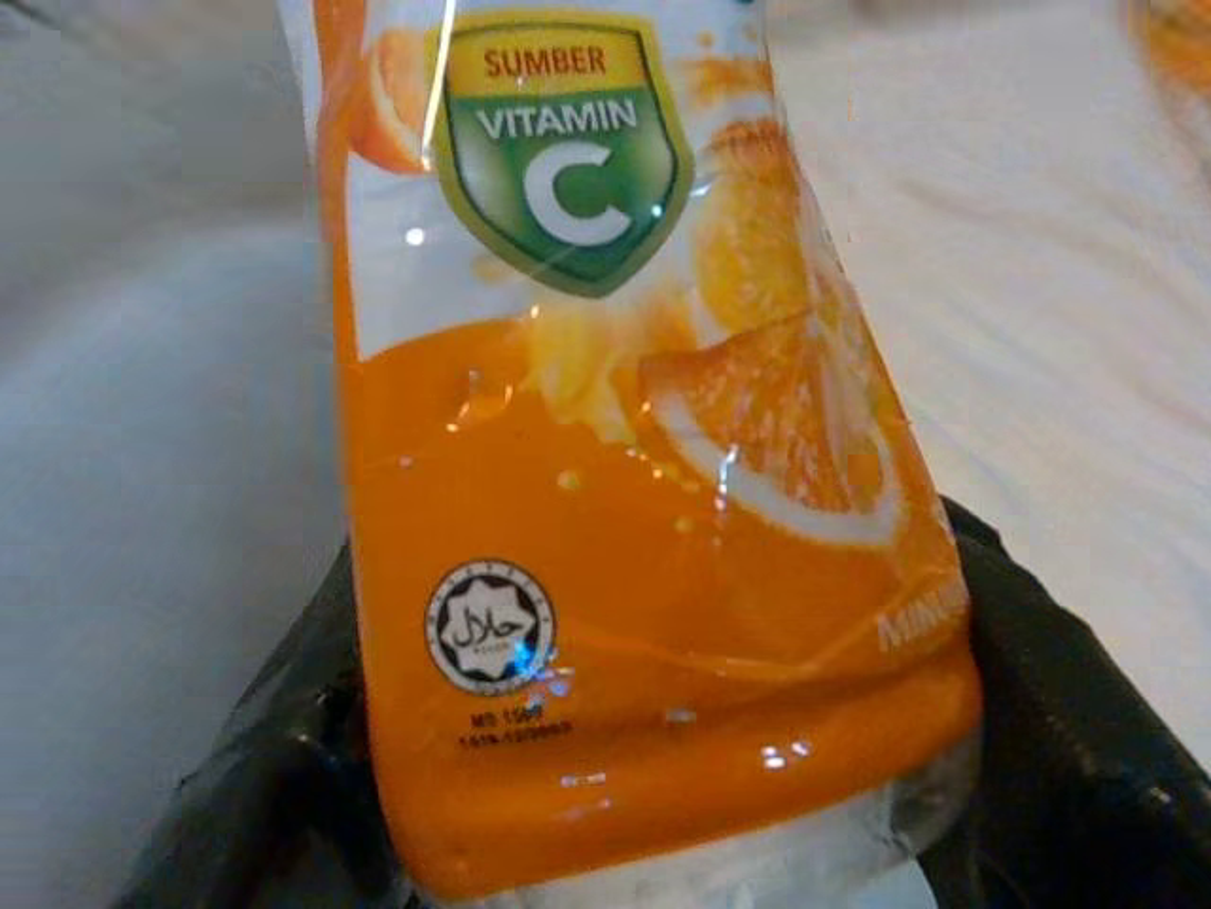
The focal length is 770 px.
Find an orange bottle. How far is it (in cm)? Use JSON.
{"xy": [625, 436], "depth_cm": 5.9}
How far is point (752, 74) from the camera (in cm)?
7.0
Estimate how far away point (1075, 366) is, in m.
0.362
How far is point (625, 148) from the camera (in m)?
0.065
